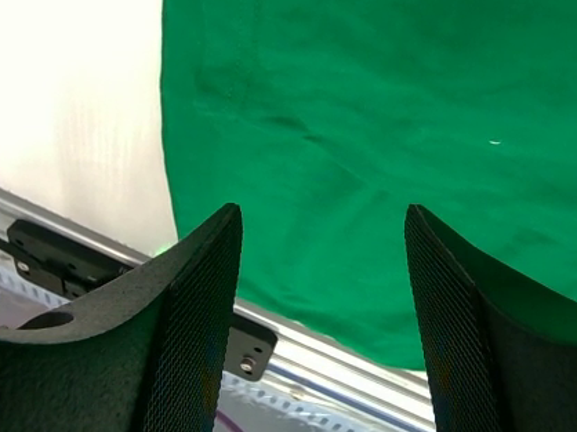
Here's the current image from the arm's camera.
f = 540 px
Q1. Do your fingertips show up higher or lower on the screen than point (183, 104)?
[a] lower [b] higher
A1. [a]

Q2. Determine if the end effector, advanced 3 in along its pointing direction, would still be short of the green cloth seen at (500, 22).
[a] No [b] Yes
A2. [a]

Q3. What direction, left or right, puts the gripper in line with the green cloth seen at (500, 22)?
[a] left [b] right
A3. [b]

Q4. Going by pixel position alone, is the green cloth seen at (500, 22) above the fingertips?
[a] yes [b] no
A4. [a]

